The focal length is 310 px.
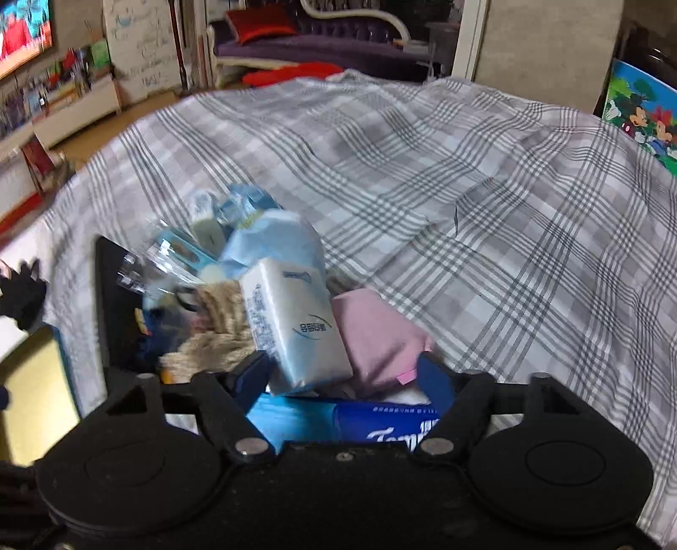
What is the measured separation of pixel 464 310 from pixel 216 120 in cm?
51.1

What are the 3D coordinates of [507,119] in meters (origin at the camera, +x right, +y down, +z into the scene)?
(0.311, -0.311, 0.499)

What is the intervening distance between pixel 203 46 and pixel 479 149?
2250 mm

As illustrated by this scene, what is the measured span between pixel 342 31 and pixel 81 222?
1850mm

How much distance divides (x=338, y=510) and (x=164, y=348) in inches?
7.73

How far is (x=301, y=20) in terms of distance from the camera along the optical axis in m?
1.561

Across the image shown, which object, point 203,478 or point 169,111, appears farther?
point 169,111

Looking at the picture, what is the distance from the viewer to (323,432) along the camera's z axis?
149 mm

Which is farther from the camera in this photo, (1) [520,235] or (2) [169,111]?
(2) [169,111]

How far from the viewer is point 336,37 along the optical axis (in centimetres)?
142.9

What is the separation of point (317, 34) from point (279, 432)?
2.142 meters

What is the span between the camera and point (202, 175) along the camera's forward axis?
1.246 ft

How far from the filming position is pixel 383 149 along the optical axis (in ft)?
1.463

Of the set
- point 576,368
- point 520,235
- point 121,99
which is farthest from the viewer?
point 121,99

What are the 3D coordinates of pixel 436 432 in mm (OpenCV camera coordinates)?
(20, 33, 61)

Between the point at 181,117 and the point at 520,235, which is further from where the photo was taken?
the point at 181,117

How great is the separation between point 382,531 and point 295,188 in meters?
0.392

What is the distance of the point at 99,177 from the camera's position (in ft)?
1.329

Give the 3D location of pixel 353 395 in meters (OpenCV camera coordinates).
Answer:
(0.004, 0.071, 0.185)

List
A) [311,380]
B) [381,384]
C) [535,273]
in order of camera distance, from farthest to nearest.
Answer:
[535,273], [381,384], [311,380]

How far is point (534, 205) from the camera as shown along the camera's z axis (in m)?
0.399

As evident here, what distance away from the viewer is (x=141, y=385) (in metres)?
0.074

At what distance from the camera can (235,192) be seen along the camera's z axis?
1.000ft
